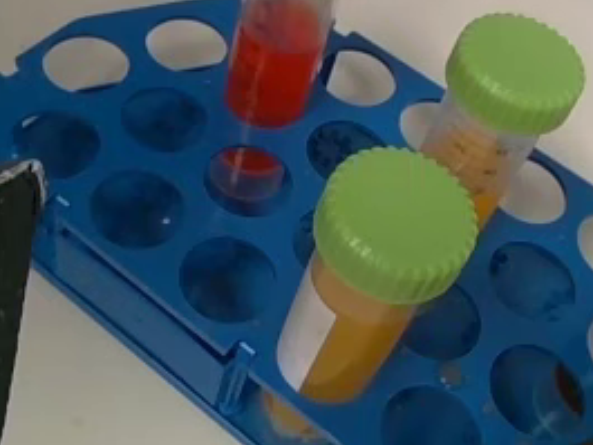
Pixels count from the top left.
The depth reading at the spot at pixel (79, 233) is 254mm.
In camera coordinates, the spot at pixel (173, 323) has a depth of 256mm.
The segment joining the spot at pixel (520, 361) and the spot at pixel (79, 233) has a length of 132mm.
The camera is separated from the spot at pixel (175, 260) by 255mm.
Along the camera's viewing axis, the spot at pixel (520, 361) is 263mm out.
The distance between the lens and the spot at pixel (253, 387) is 259mm.
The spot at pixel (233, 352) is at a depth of 249mm.
